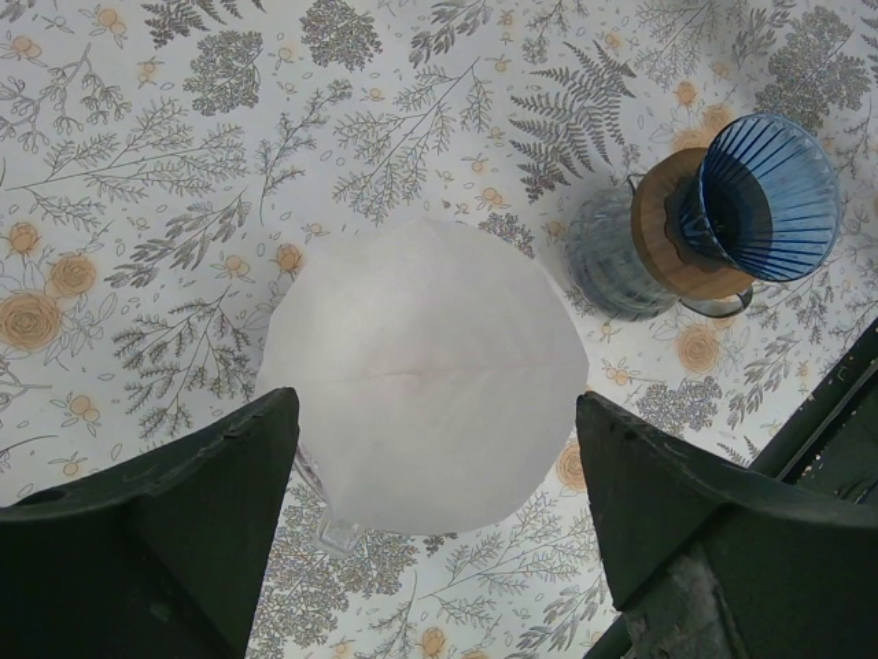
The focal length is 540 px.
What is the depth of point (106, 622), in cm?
6.7
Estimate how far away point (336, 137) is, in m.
0.405
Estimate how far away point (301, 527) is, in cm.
38.2
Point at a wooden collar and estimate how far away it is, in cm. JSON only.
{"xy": [657, 236], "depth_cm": 33.5}
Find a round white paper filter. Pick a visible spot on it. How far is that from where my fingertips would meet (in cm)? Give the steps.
Where the fingertips would meet: pixel (434, 404), depth ≈ 14.9 cm
Round white paper filter: pixel (413, 330), depth ≈ 18.1 cm
Ahead = object depth - fingertip depth = 18.1 - 14.9 = 3.2 cm
Right of the fingertips ≈ -0.7 cm
Down from the fingertips ≈ -2.1 cm
Total distance = √(ahead² + right² + down²) = √(3.2² + (-0.7)² + (-2.1)²) = 3.9 cm
